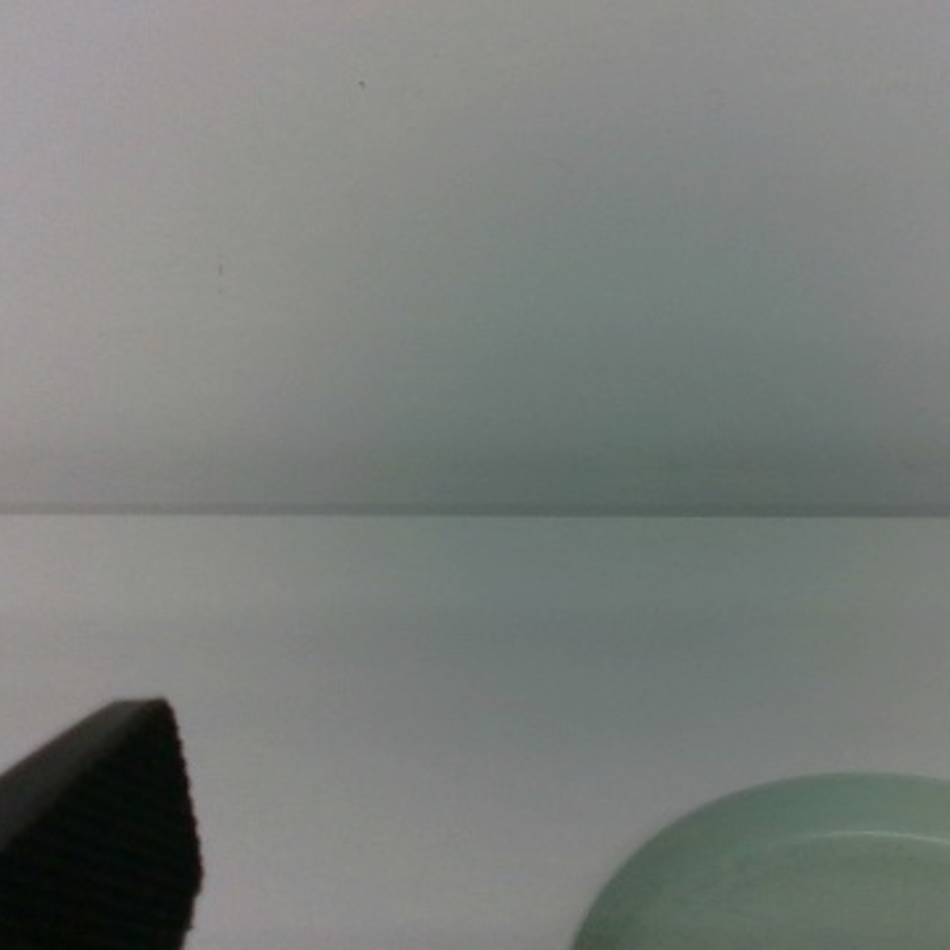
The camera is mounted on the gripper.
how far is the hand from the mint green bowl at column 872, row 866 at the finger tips The mint green bowl at column 872, row 866 is 30.1 cm away.
